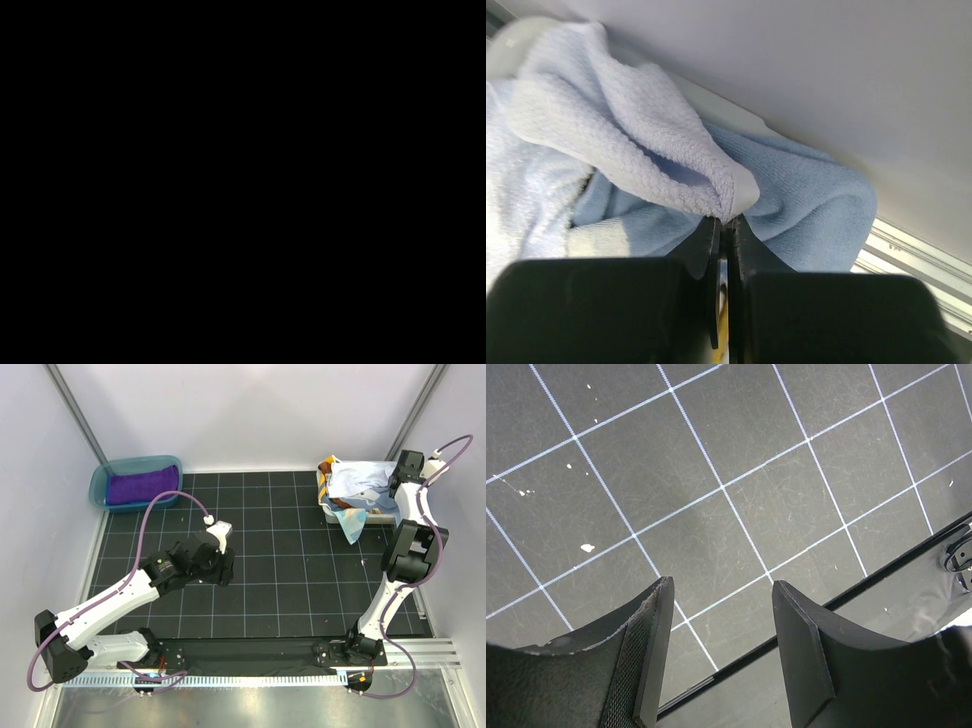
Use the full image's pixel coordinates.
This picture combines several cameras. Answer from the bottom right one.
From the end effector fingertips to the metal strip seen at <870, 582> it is 28.4 centimetres.
